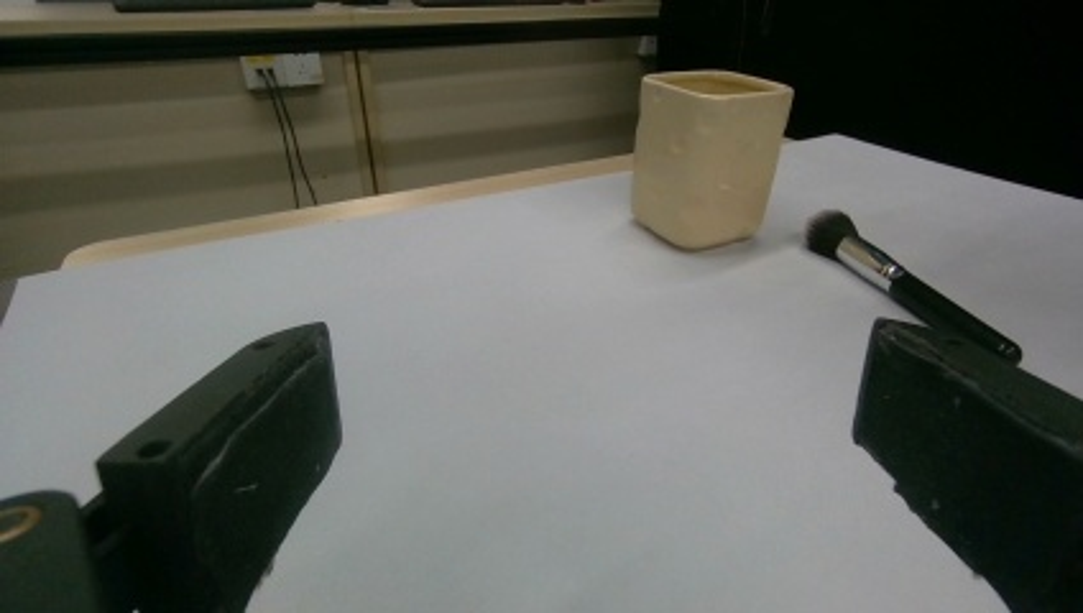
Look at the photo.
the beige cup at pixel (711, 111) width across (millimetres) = 95
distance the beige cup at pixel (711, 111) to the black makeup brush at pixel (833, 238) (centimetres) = 13.1
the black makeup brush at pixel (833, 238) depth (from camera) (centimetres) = 38.4
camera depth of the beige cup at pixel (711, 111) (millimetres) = 340
